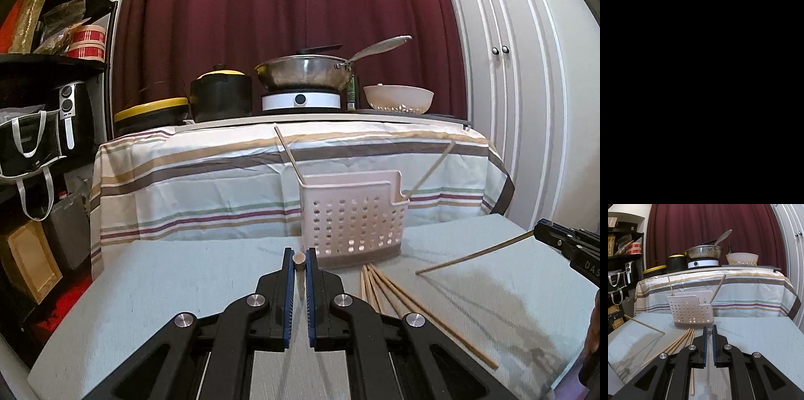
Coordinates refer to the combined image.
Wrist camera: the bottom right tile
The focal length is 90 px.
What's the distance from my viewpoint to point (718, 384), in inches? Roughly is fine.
About 6 in
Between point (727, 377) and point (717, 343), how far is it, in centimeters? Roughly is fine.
About 17 cm
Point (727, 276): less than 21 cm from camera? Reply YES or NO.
NO
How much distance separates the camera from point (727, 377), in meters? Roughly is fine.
About 0.16 m
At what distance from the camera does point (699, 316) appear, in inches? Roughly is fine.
About 15 in
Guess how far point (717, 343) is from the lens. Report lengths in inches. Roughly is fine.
About 3 in
